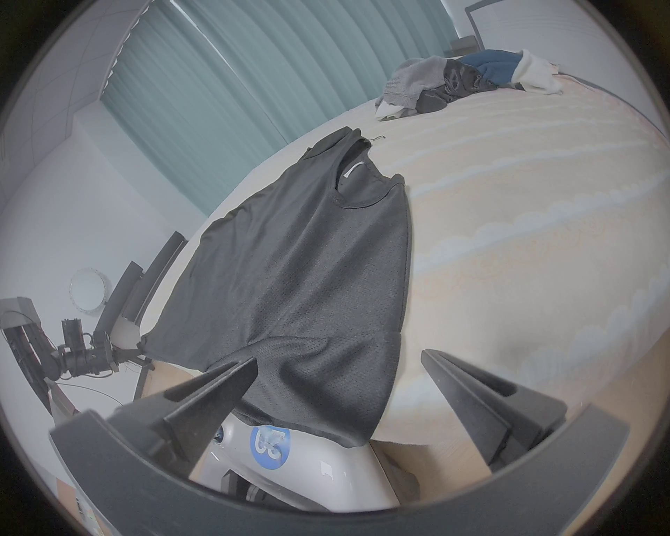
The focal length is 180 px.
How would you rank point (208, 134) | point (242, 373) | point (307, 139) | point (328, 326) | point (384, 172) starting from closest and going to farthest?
1. point (242, 373)
2. point (328, 326)
3. point (384, 172)
4. point (307, 139)
5. point (208, 134)

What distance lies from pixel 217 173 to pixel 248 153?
0.498 meters

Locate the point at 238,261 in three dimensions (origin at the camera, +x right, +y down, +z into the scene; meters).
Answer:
(-0.138, -0.010, 0.240)

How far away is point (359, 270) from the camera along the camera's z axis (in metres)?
0.121

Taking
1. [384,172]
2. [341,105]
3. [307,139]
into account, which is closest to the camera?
[384,172]

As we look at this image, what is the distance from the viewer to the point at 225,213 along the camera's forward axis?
640 mm

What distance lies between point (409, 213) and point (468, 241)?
5.3 centimetres

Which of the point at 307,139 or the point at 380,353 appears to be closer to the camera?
the point at 380,353

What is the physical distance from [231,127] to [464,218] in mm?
2032

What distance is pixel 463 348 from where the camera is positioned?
0.070m

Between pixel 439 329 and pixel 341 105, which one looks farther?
pixel 341 105

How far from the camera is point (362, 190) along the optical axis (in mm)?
186

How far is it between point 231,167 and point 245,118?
21.77 inches

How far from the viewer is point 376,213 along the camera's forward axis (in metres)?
0.149

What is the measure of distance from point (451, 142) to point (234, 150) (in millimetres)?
2005

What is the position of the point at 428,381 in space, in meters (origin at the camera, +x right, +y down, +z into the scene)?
(0.044, 0.053, 0.071)

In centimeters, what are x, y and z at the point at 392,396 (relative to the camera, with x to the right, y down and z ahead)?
(2.8, 6.2, 7.4)

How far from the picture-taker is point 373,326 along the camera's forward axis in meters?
0.093

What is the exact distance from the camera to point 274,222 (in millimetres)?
253

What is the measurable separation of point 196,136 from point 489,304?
92.38 inches

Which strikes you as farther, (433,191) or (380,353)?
(433,191)

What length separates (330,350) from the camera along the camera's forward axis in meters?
0.096

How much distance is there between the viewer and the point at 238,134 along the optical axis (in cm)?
133.2
